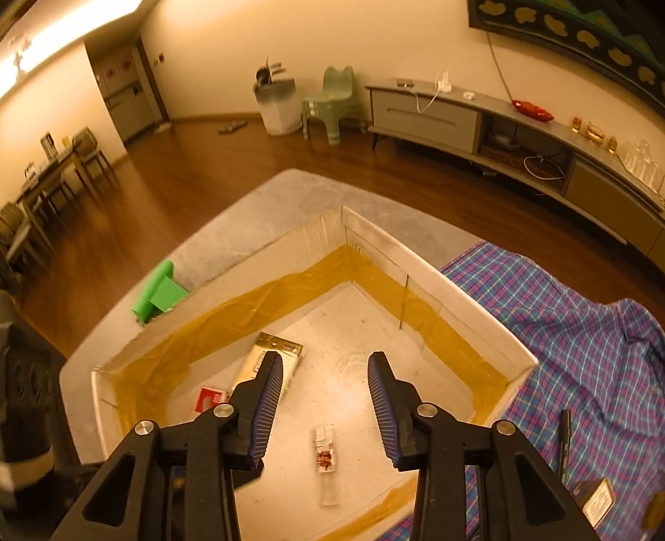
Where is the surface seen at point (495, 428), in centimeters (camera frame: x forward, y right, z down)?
(6.2, 5.1, 4.8)

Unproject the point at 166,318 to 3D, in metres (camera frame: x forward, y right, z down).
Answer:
(0.207, -0.147, 0.040)

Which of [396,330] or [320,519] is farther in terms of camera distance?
[396,330]

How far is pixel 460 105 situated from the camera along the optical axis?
1.01 m

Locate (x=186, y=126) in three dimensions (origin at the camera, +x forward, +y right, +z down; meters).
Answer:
(3.141, -2.089, -2.141)

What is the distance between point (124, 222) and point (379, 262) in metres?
2.10

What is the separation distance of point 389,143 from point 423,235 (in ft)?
5.04

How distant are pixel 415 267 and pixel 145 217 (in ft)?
6.30

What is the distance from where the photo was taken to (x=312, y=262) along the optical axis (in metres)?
0.29

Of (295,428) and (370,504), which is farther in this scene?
(295,428)

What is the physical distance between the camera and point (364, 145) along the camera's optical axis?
5.544ft

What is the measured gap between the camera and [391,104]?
1.25 m

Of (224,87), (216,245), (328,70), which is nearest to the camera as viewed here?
(216,245)

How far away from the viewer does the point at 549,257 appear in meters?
0.91

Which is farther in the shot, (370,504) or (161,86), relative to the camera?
(161,86)

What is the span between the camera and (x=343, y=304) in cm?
33.5

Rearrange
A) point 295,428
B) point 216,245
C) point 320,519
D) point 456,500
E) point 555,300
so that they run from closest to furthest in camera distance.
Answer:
point 456,500
point 320,519
point 295,428
point 555,300
point 216,245

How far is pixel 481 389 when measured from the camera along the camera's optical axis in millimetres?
205

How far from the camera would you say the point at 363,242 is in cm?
26.6

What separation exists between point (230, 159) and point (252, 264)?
1973 millimetres

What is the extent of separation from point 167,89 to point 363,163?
4.08m

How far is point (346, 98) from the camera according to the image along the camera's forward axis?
61.84 inches

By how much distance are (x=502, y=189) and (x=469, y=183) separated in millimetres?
200
